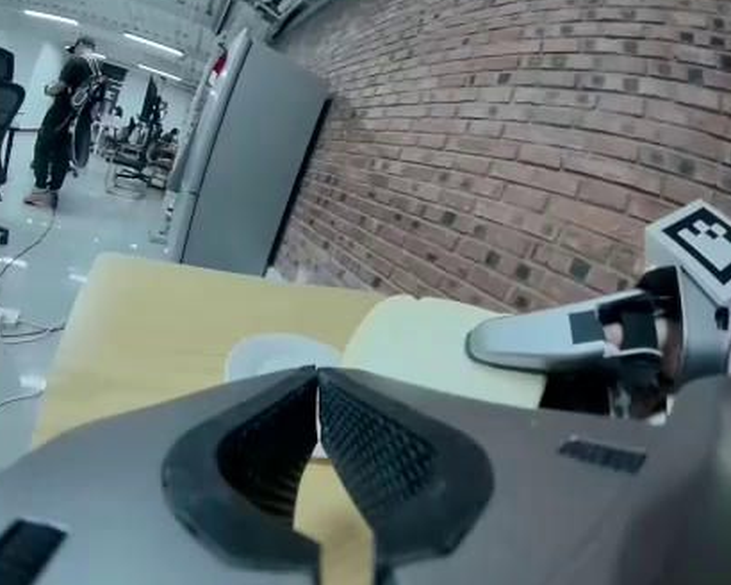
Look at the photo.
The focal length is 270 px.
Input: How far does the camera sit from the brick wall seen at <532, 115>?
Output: 23.6 inches
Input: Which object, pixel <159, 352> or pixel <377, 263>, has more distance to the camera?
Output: pixel <377, 263>
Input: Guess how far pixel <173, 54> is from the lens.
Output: 98.6 inches
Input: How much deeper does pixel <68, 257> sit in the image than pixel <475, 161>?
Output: 21.2 inches
